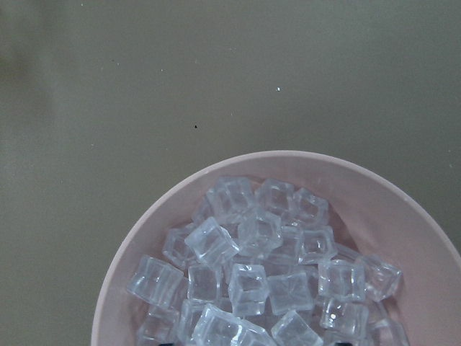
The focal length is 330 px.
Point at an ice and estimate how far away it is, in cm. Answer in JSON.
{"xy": [341, 277], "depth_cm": 21.2}
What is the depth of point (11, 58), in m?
0.314
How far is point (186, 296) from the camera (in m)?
0.205
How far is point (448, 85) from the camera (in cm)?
29.5
